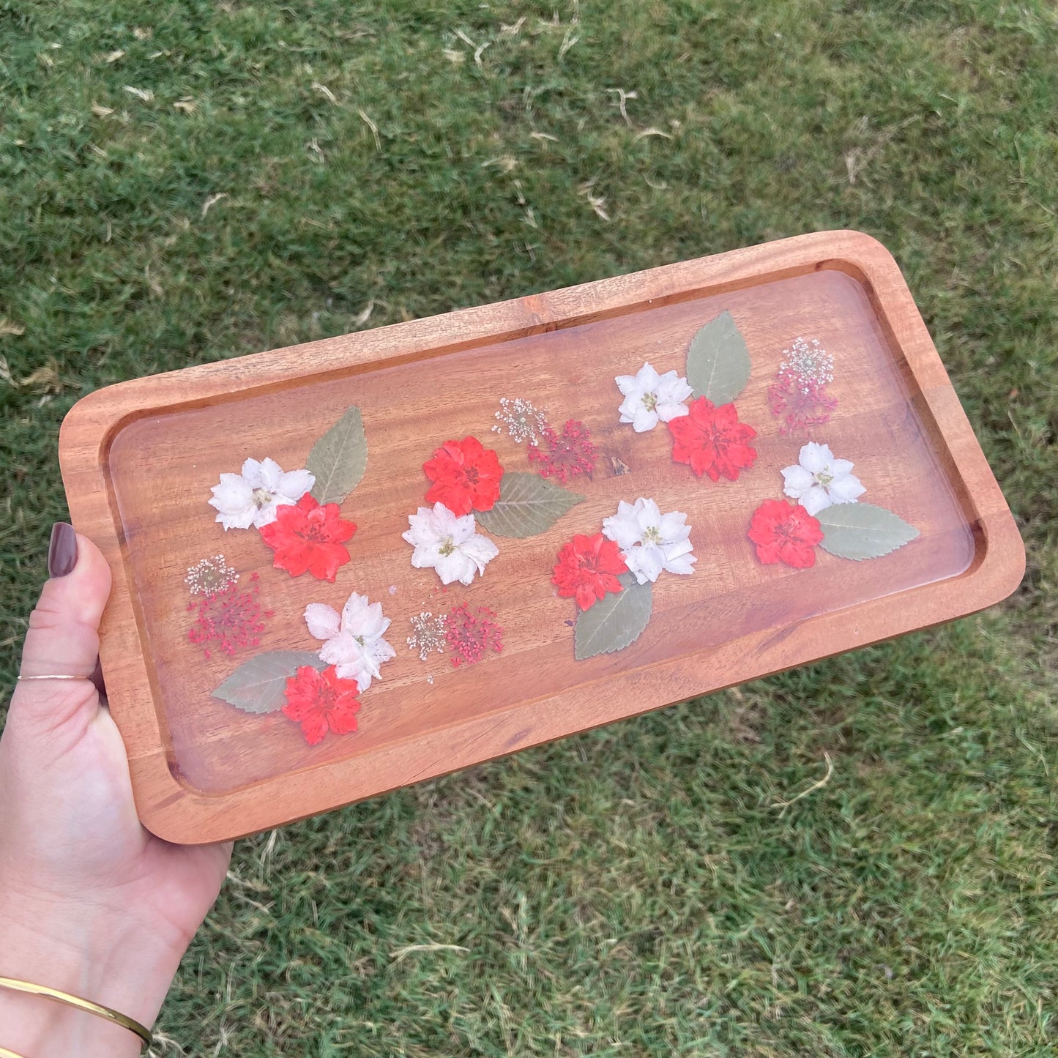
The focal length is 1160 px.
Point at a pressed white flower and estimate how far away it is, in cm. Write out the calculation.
Location: (257, 493)
Edges: (211, 506), (311, 474)
Size in the image = sqrt((311 - 211)**2 + (506 - 474)**2) = 105 px
Real size ~ 3.3 cm
Distance from the camera = focal length * real size / size in the image = 1160 * 3.3 / 105 = 36.5 cm
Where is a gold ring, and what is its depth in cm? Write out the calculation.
Location: (52, 677)
Edges: (15, 677), (87, 677)
Size in the image = 87 - 15 = 72 px
Real size ~ 2.1 cm
Distance from the camera = focal length * real size / size in the image = 1160 * 2.1 / 72 = 33.8 cm
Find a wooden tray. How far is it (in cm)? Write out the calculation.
Location: (459, 395)
Edges: (104, 624), (963, 417)
Size in the image = sqrt((963 - 104)**2 + (624 - 417)**2) = 884 px
Real size ~ 28.3 cm
Distance from the camera = focal length * real size / size in the image = 1160 * 28.3 / 884 = 37.1 cm
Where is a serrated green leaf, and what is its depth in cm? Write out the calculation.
Location: (264, 680)
Edges: (221, 701), (316, 654)
Size in the image = sqrt((316 - 221)**2 + (701 - 654)**2) = 106 px
Real size ~ 3.2 cm
Distance from the camera = focal length * real size / size in the image = 1160 * 3.2 / 106 = 35.0 cm
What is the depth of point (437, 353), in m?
0.381
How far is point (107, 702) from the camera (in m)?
0.350
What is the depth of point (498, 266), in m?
0.483
